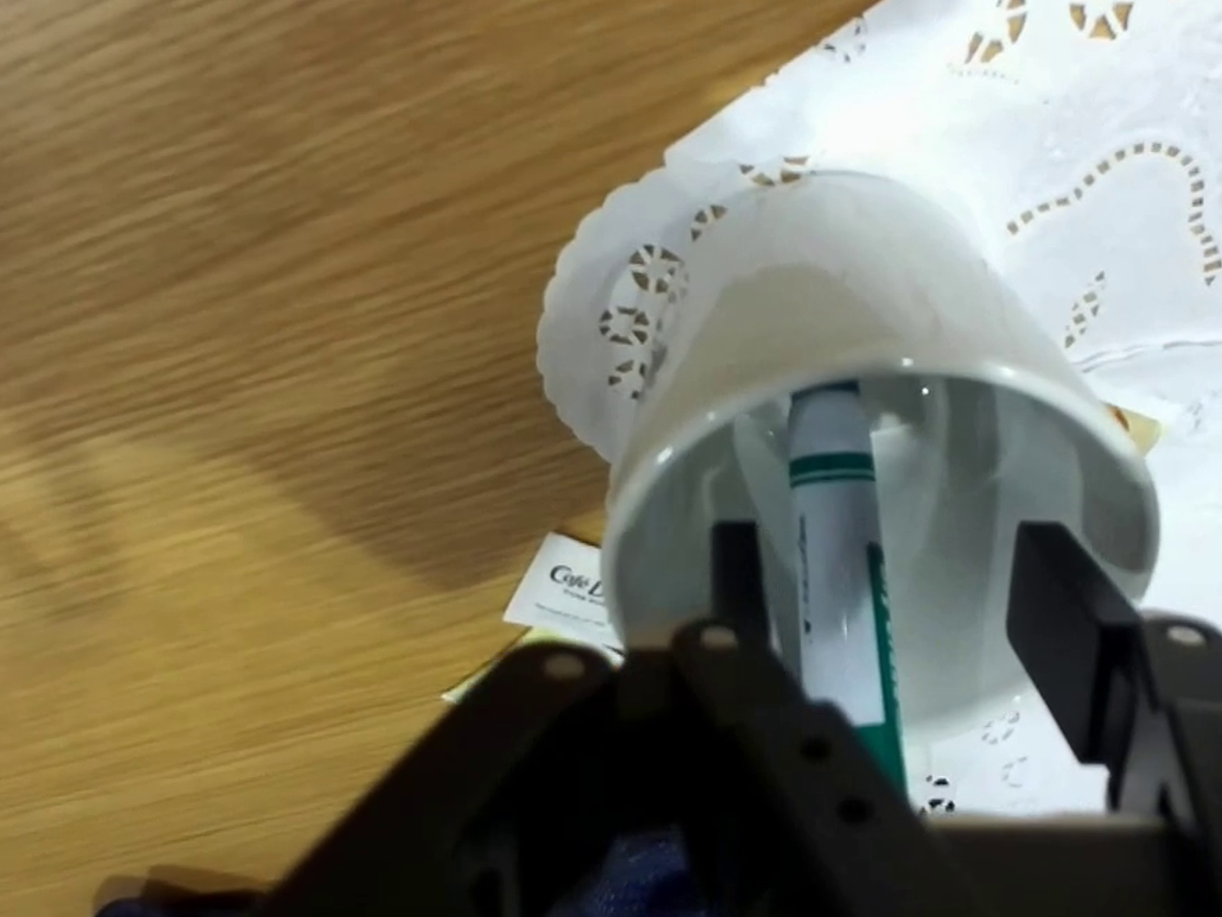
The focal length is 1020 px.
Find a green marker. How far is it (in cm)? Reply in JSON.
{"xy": [841, 582], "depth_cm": 19.4}
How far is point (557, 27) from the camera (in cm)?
20.4
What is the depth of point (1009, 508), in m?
0.215
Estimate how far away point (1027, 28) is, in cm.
20.6
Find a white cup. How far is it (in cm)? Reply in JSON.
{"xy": [846, 302], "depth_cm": 16.6}
